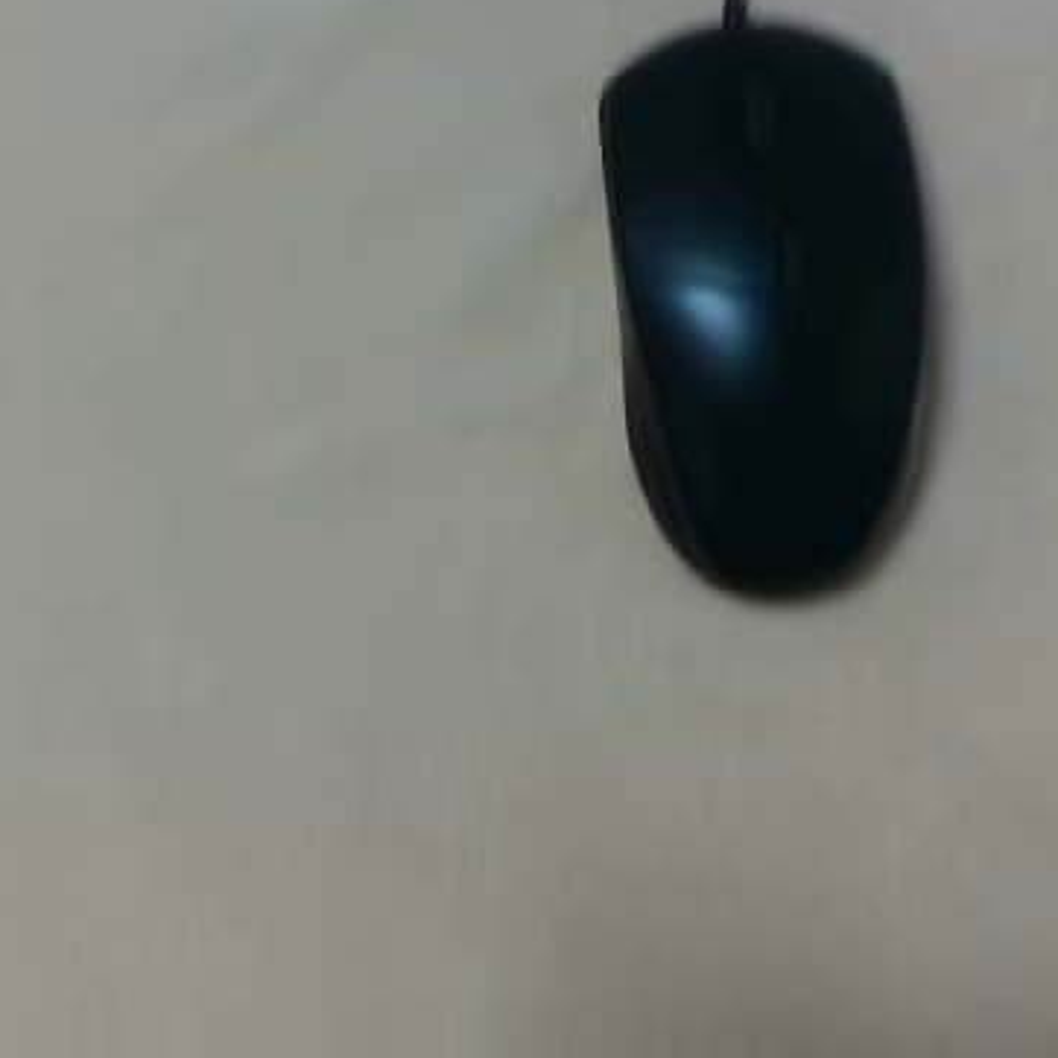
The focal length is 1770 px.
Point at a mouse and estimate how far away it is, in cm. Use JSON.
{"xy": [767, 296], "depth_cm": 32.4}
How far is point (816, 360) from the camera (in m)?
0.32
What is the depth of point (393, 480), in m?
0.35
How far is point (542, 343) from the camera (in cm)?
35.3
